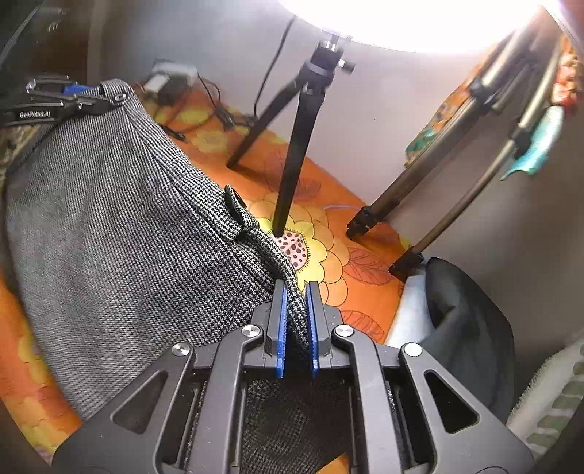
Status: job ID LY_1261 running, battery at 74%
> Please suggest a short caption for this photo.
Robot grippers holding up grey fabric
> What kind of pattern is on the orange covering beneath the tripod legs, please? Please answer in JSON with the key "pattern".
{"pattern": "floral"}
> How far does the point at (442, 79) lie from the point of view of this shot?
19 cm.
> Could you figure out which of the spot located at (471, 328) and the spot located at (120, 248) is farther away?
The spot located at (471, 328).
> From the camera, how far is the point at (327, 244)?
28 cm.
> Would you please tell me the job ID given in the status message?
LY_1261
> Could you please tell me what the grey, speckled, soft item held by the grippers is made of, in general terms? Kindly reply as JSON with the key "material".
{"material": "fabric"}
> Distance of the point at (279, 43) from the lens?
27 cm.
